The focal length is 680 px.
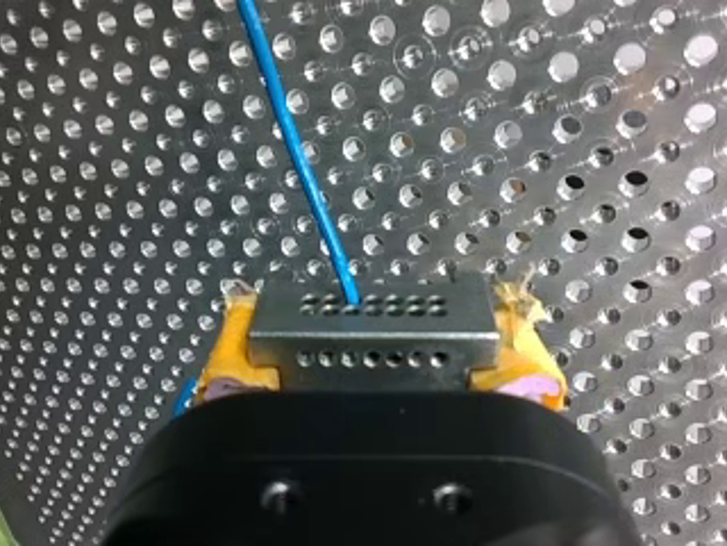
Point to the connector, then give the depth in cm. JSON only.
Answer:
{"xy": [373, 324], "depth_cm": 12.2}

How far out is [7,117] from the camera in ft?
1.142

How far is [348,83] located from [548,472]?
0.216 metres

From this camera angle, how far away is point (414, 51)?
254 millimetres

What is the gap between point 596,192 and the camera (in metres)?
0.249

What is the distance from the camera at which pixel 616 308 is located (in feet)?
0.866

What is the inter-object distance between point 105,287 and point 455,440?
330mm

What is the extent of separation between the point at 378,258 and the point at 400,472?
0.725ft

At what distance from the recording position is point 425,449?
0.267ft

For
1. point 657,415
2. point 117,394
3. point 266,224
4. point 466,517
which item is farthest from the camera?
point 117,394

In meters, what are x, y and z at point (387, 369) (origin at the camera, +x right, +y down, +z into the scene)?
(0.004, 0.017, 0.122)

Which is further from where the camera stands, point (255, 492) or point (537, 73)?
point (537, 73)

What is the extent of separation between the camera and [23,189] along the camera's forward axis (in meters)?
0.365

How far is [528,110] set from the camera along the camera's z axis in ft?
0.808

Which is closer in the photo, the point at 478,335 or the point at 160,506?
the point at 160,506

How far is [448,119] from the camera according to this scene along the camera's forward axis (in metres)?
0.260

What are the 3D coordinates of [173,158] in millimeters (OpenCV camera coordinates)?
(-87, -53, 318)

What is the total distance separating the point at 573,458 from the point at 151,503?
0.049 metres
